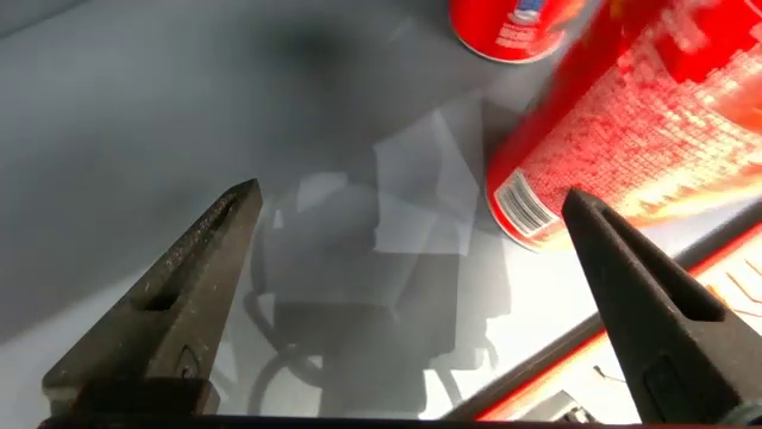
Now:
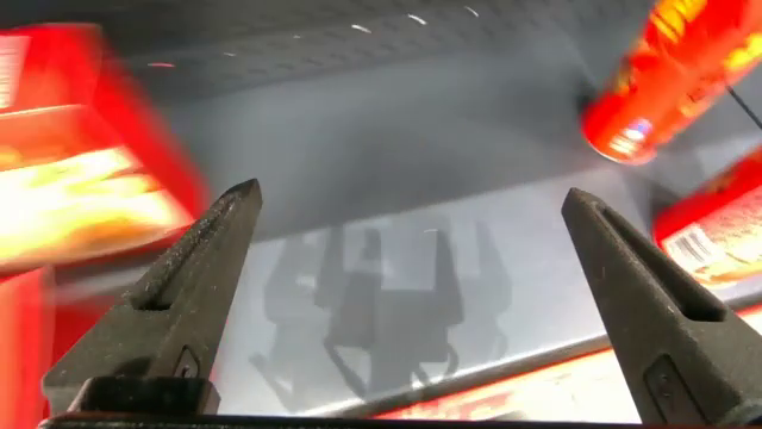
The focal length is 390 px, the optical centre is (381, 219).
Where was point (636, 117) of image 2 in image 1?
out of view
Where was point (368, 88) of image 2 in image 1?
[90, 39]
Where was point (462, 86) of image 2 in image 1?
out of view
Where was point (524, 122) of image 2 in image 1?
[359, 33]
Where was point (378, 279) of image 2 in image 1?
hidden
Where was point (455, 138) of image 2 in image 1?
[250, 92]
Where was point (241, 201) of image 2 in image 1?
on the gripper
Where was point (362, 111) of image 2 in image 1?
[85, 84]
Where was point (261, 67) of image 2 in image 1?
out of view
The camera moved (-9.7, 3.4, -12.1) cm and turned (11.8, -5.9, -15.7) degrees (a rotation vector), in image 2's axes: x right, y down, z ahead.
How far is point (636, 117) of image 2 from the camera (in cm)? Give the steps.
In image 1: out of view, so can't triangulate
Estimated depth: about 29.4 cm
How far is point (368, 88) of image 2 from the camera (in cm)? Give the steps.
In image 1: (90, 39)
Lens distortion: small
Corrected for the turn = (90, 39) rotated by (-11.8, 5.9, 15.7) degrees = (208, 80)
Parallax in x = 208 - 368 = -160 px
Pixels from centre = 208 - 381 = -173 px
Depth = (focal length * move right - pixels from centre * move ahead) / parallax = (390 * (-9.7) - (-173) * (-12.1)) / (-160) = (-3783 - 2093.3) / (-160) = -5876.3 / (-160) = 36.7 cm
